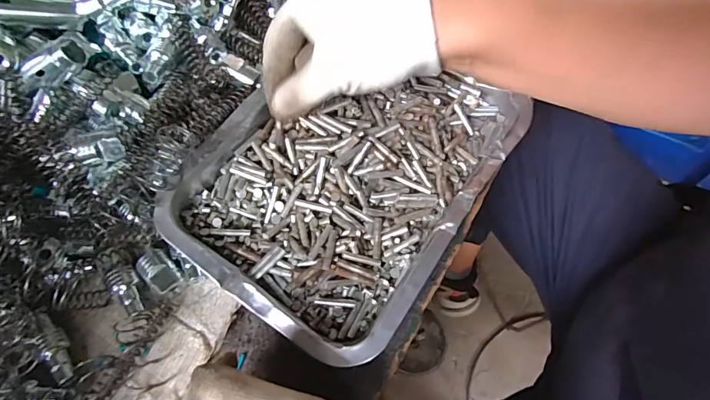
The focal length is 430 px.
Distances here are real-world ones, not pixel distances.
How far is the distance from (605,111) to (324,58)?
19.7 centimetres

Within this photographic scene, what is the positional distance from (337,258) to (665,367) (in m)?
0.19

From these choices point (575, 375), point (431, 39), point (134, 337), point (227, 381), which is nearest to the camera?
point (227, 381)

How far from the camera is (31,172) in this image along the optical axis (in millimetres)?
295

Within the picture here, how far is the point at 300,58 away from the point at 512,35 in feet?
0.44

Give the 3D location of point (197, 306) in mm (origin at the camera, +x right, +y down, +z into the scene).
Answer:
(-109, 73, 296)

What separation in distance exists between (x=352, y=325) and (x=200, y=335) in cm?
10.2

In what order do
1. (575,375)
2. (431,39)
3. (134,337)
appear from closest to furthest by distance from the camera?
(431,39), (134,337), (575,375)

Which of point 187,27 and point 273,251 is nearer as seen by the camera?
point 273,251

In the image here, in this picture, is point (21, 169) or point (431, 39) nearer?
point (431, 39)

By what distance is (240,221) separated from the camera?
309 mm

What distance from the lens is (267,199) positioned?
311mm

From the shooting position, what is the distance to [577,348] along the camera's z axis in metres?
0.38

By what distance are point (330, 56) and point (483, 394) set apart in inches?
28.85

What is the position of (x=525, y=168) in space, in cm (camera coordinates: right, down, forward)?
(19.4, -3.6, 48.8)

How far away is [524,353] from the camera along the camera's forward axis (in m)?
0.82

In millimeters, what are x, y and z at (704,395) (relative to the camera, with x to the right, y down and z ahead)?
(161, 90, 199)

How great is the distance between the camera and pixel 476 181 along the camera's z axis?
0.30 metres

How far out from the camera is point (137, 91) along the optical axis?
33.1 cm

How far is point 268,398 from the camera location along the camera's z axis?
0.665 feet

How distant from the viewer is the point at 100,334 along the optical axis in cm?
29.2

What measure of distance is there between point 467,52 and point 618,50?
0.305ft

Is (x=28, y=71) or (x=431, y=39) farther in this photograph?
(x=28, y=71)
